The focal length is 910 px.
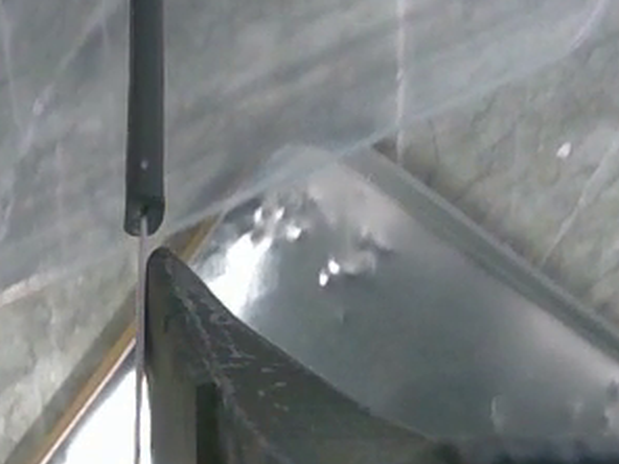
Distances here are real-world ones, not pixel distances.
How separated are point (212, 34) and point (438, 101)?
0.217 feet

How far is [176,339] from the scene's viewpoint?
10.5 centimetres

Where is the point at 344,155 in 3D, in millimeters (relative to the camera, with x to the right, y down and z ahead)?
(8, -21, 255)

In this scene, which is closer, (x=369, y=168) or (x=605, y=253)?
(x=369, y=168)

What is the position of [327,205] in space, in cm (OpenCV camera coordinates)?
(0.4, -0.7, 25.7)

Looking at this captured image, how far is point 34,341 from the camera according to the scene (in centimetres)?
23.9

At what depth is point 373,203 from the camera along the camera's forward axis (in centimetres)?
26.1

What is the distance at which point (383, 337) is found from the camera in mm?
273

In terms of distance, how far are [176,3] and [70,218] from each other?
63 millimetres

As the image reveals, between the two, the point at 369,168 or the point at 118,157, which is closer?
the point at 118,157

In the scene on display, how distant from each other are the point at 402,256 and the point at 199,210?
0.197 feet

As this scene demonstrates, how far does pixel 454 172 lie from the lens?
268 millimetres

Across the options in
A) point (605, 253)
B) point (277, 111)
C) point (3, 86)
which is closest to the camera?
point (3, 86)

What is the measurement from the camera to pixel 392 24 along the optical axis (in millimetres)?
250

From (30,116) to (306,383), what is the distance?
0.507 feet

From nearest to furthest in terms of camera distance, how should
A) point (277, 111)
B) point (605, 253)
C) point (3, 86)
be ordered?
point (3, 86) < point (277, 111) < point (605, 253)

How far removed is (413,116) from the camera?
0.851ft

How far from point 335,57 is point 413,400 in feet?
0.338

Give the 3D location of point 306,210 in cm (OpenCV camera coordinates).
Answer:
(-0.2, -0.6, 25.5)

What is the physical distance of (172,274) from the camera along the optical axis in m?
0.123

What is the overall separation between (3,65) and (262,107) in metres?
0.070

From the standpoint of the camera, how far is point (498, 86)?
266 mm

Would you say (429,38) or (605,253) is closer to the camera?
(429,38)
